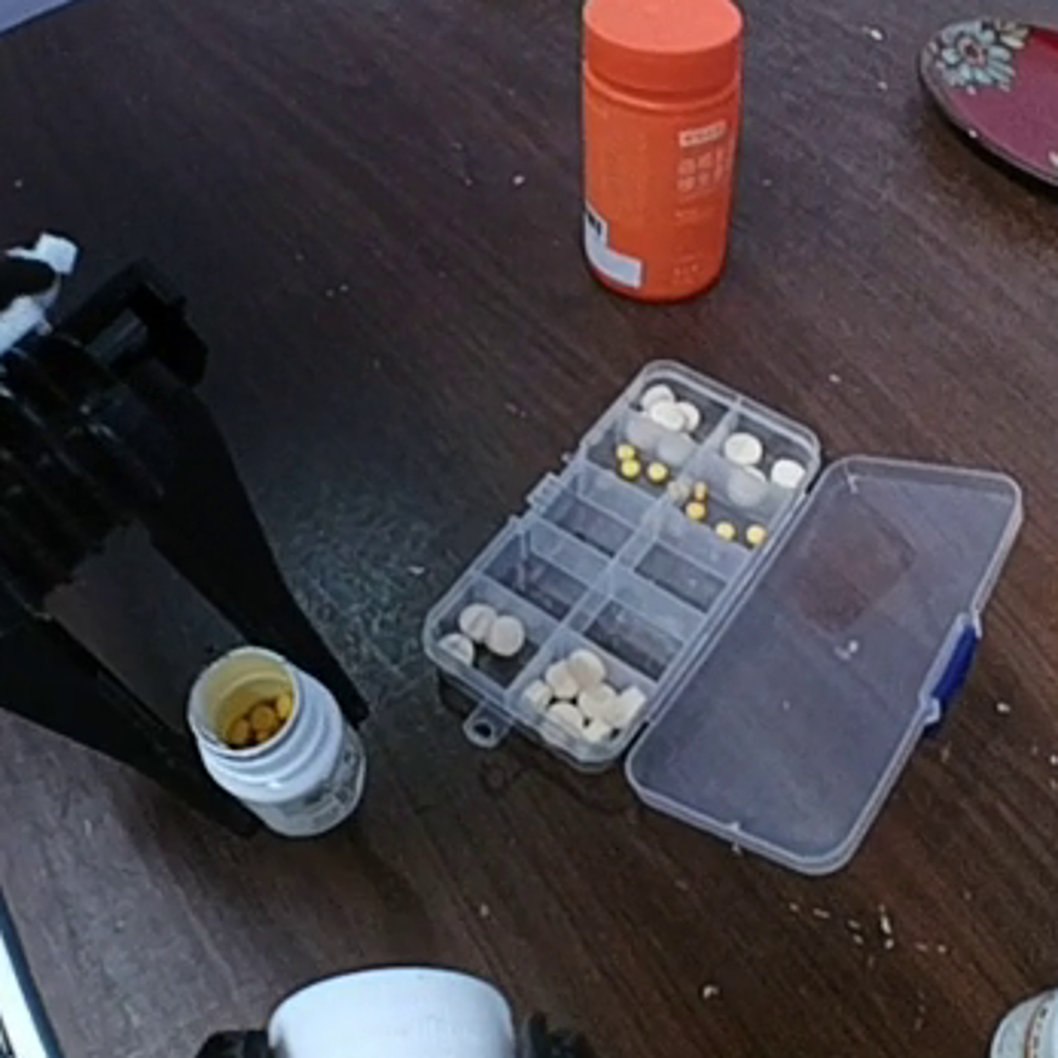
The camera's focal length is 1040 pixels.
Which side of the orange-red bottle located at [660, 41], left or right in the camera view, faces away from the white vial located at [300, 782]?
right

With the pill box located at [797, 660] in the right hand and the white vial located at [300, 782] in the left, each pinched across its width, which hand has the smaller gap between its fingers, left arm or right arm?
left arm

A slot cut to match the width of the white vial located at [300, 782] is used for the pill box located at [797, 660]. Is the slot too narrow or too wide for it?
too narrow

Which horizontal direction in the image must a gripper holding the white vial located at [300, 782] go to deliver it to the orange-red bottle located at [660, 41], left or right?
right

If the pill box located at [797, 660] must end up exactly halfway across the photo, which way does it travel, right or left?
left

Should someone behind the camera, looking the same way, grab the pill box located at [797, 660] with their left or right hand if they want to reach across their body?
left

